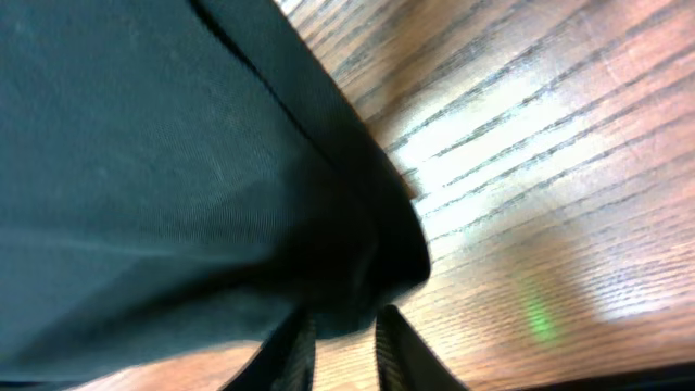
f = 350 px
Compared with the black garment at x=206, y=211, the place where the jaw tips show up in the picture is lower.
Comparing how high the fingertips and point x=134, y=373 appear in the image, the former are higher.
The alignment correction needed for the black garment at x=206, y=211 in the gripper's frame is 5.1 cm left and 1.1 cm up.
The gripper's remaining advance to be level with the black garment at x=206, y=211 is 4.4 cm.
